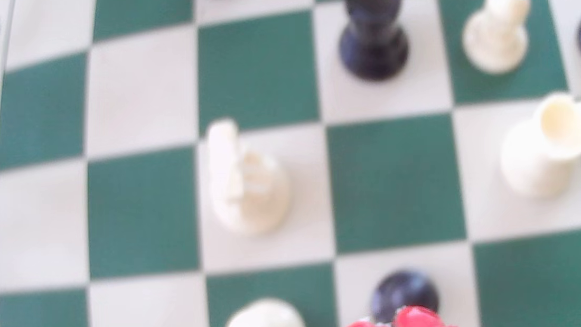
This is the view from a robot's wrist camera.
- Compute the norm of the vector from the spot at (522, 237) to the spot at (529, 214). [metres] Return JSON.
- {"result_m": 0.007}
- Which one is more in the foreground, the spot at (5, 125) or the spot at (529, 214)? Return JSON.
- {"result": "spot at (529, 214)"}
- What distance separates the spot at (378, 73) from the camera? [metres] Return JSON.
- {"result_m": 0.183}
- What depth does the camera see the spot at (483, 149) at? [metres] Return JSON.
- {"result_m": 0.179}
